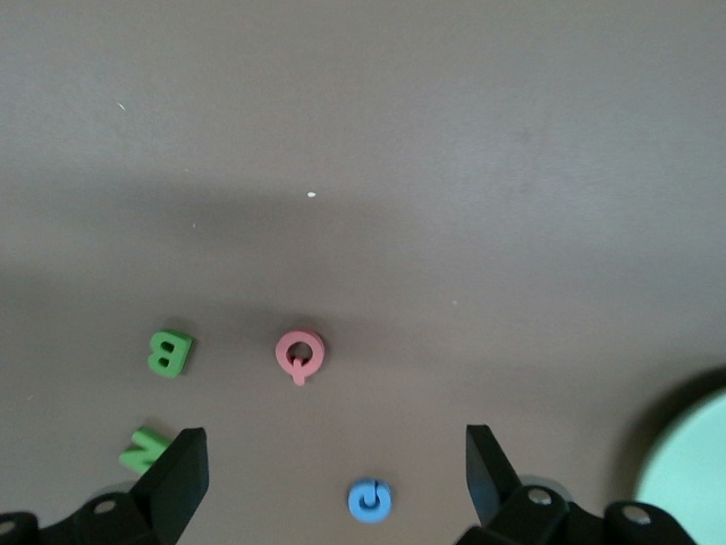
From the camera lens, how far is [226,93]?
0.278 metres

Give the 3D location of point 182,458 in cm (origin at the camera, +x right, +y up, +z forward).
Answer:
(-5.4, -5.4, 12.7)

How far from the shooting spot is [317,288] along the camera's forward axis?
29.9 cm

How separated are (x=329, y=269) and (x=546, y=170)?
0.508 ft

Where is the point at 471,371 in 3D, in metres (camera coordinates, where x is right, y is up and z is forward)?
(0.074, -0.068, 0.308)

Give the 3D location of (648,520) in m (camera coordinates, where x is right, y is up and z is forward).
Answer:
(0.060, -0.052, 0.092)

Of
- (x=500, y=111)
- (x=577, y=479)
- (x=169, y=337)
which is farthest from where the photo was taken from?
(x=577, y=479)

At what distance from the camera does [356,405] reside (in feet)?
1.032

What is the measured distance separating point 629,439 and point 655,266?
0.127 m

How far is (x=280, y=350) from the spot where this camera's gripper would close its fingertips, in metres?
0.144

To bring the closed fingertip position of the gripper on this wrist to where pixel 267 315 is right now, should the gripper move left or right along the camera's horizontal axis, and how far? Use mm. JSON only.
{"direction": "left", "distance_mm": 57}

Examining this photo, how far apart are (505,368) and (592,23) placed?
0.742ft

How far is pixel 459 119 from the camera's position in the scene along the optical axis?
277mm

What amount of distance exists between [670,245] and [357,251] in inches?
8.18

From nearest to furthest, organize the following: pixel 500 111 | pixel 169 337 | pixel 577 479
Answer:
pixel 500 111
pixel 169 337
pixel 577 479

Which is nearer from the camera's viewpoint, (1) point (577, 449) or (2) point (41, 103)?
(2) point (41, 103)

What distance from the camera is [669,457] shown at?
311mm

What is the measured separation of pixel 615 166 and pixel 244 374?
28.6 centimetres

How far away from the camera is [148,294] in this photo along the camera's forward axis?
0.303 m

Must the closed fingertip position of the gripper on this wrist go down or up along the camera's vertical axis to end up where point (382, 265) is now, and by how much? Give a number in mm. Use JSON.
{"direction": "up", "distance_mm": 66}

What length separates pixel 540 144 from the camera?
27.8cm

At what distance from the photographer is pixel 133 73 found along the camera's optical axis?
277 millimetres

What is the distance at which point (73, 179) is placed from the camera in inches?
11.44

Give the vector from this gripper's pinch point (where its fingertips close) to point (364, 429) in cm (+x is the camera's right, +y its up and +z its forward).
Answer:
(1.0, -5.3, 15.4)

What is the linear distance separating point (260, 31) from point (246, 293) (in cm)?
16.8

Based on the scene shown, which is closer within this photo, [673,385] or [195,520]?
[673,385]
